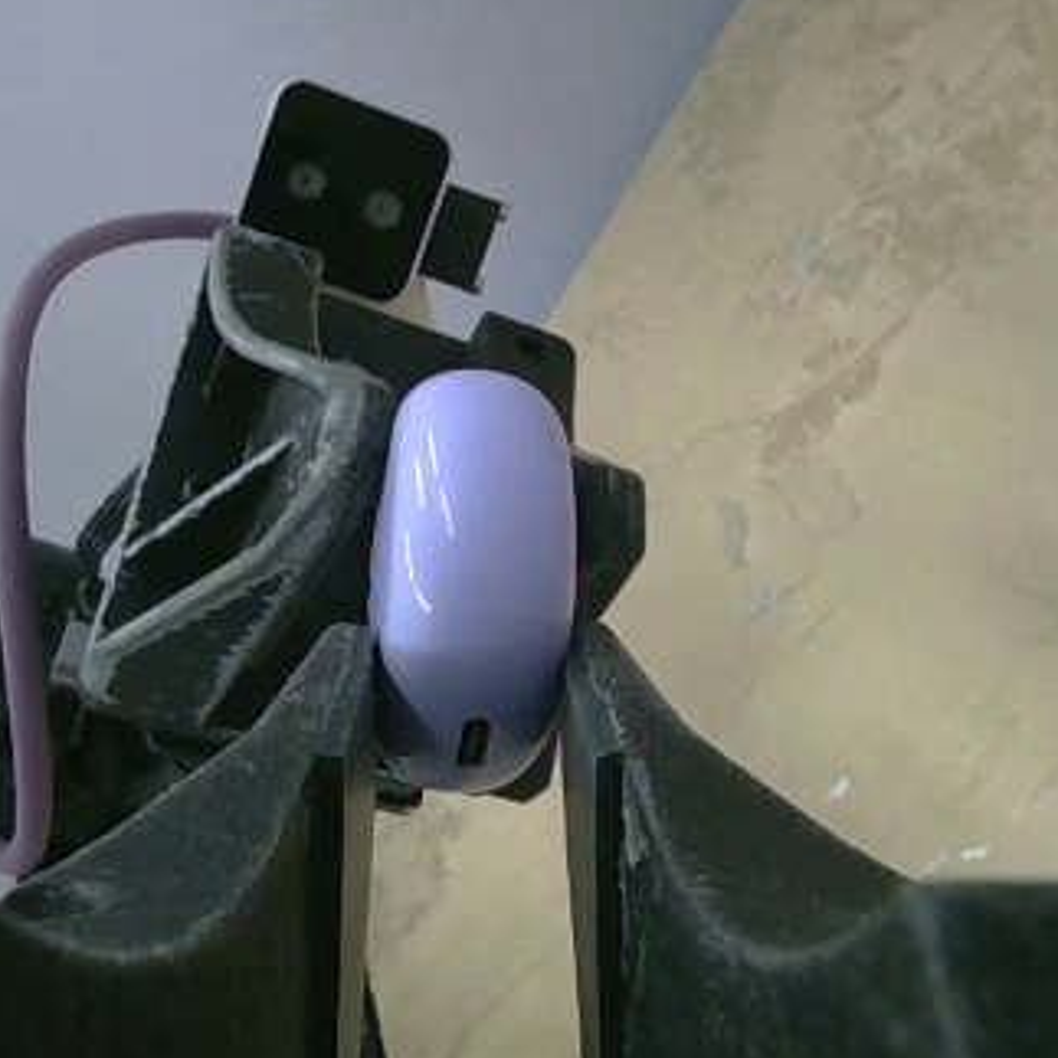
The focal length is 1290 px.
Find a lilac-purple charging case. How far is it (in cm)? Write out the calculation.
Location: (473, 594)
Endpoints: (473, 371), (473, 791)
Apparent size = 791 − 371 = 420 px
True size ≈ 4.7 cm
Distance from the camera = focal length × true size / apparent size = 1290 × 4.7 / 420 = 14.4 cm
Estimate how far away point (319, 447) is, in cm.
16.6
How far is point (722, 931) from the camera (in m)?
0.060
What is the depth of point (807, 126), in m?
0.565
